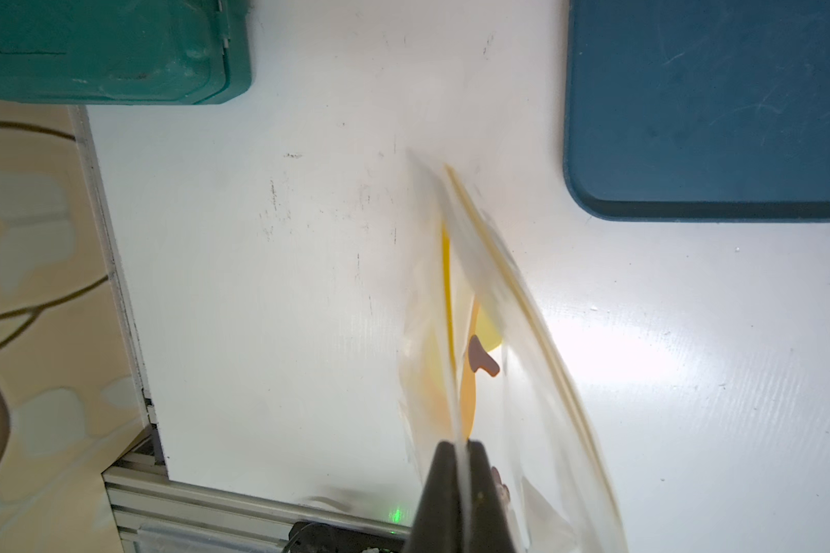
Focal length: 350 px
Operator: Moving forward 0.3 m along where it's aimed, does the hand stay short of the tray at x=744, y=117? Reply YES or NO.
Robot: NO
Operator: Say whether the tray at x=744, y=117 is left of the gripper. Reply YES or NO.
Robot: NO
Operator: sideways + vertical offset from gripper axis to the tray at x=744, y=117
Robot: right: 0.165 m, up: 0.069 m
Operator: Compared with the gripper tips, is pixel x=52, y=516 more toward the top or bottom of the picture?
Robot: bottom
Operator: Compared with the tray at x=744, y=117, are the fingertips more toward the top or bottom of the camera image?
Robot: bottom
